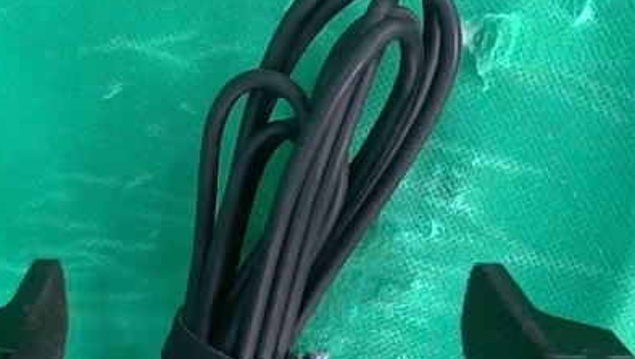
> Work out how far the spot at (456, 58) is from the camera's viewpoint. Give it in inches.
6.2 in
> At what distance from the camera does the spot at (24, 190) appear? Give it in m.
0.170 m
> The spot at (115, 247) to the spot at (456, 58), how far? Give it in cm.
9.2 cm
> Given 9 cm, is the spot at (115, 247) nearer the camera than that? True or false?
False
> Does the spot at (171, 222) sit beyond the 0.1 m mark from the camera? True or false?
True
